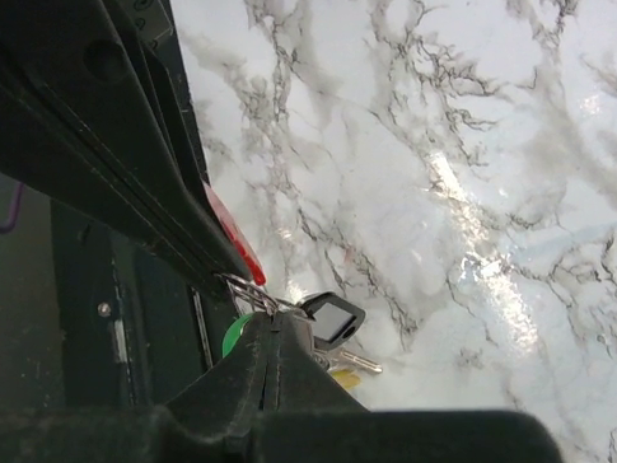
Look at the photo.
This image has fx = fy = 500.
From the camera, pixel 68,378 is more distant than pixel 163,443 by 35.6 cm.
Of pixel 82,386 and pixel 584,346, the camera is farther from pixel 82,386.
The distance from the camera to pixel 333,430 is 3.3 cm.
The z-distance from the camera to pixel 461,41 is 38.6 cm.
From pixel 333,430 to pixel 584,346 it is 30.4 cm.
